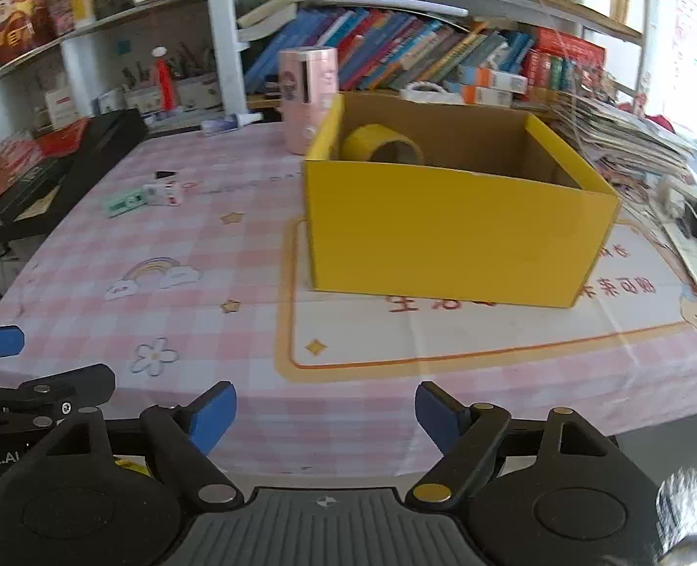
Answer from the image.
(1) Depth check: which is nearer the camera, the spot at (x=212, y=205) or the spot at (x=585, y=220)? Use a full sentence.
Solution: Of the spot at (x=585, y=220) and the spot at (x=212, y=205), the one nearer the lens is the spot at (x=585, y=220).
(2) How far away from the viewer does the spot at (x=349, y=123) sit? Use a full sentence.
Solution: The range from the camera to the spot at (x=349, y=123) is 0.406 metres.
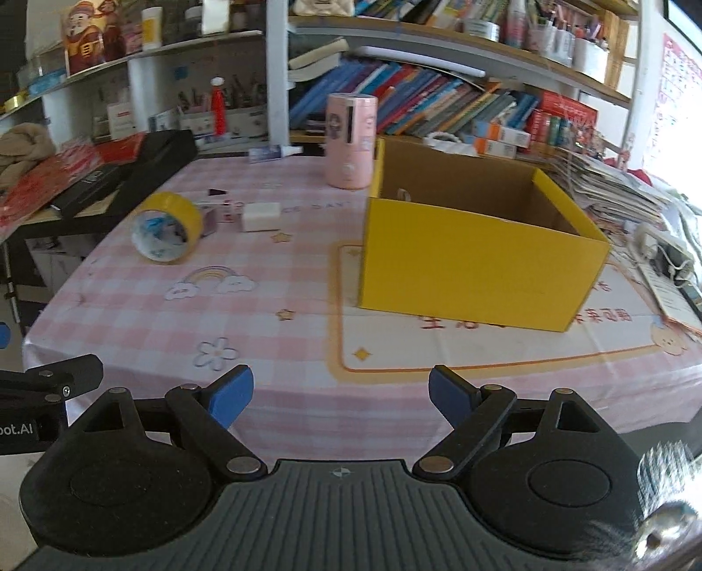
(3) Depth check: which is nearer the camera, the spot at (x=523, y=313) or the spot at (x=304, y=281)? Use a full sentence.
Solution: Of the spot at (x=304, y=281) and the spot at (x=523, y=313), the one nearer the lens is the spot at (x=523, y=313).
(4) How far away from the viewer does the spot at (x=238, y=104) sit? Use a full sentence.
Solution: The range from the camera to the spot at (x=238, y=104) is 0.779 metres.
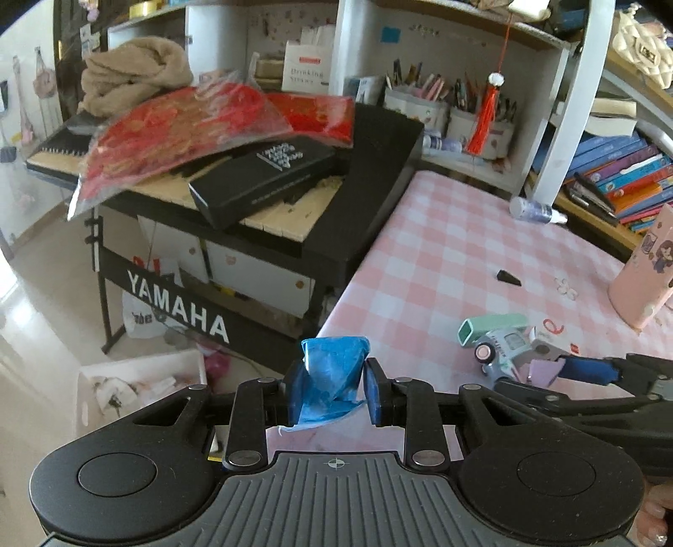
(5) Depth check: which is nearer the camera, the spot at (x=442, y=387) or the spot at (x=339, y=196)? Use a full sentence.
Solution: Of the spot at (x=339, y=196) and the spot at (x=442, y=387), the one nearer the lens is the spot at (x=442, y=387).
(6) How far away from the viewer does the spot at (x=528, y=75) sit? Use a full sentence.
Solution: The range from the camera to the spot at (x=528, y=75) is 0.474 metres.
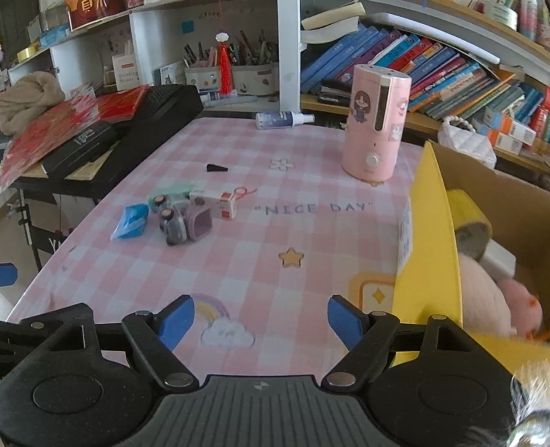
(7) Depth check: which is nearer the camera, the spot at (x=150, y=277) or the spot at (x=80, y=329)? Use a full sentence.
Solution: Of the spot at (x=80, y=329) and the spot at (x=150, y=277), the one nearer the lens is the spot at (x=80, y=329).
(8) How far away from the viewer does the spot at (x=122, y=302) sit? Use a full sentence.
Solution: The range from the camera to the spot at (x=122, y=302) is 0.236 metres.
